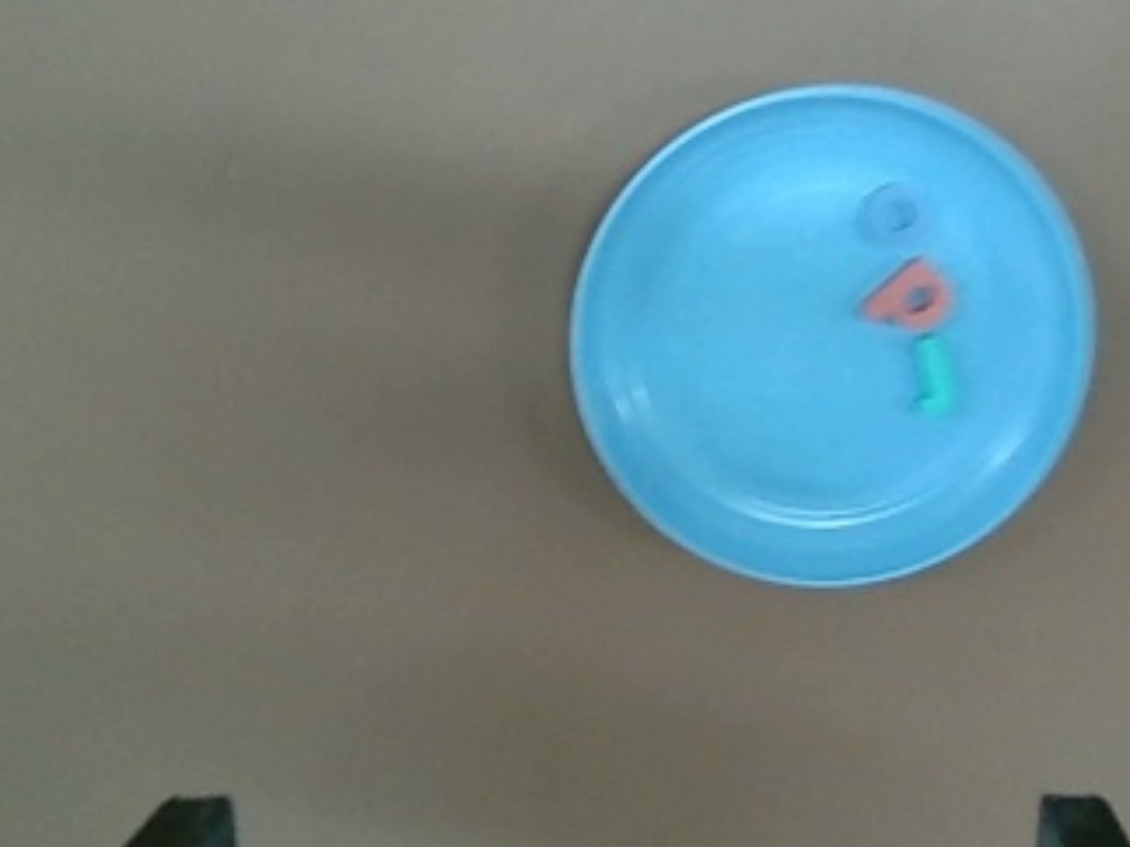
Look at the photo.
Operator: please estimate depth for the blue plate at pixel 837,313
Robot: The depth is 21.0 inches.
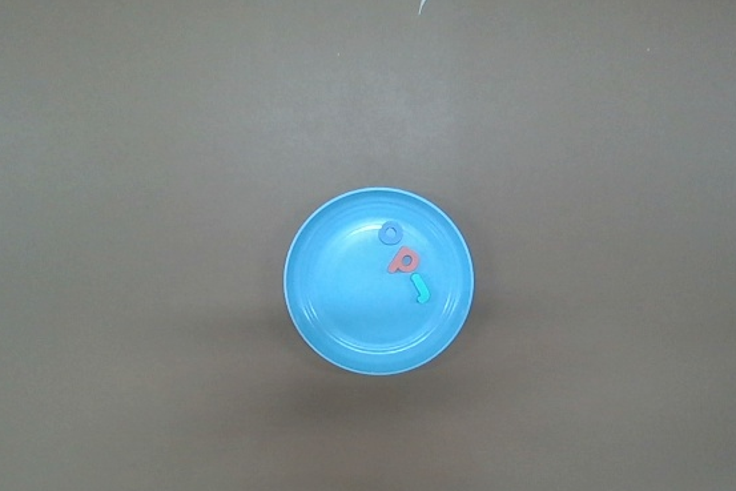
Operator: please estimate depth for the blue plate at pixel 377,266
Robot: The depth is 21.7 inches.
